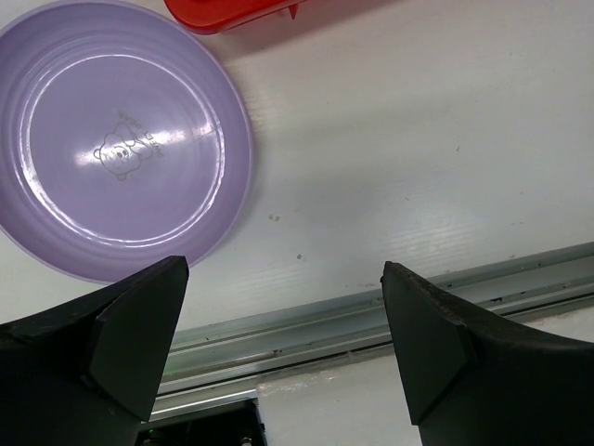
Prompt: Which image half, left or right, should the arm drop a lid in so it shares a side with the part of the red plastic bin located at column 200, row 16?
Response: Left

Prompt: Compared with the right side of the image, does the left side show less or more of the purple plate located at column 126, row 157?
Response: More

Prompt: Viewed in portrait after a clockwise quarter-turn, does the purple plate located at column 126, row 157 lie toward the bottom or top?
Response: Top

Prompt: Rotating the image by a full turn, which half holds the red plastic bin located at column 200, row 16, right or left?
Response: Left

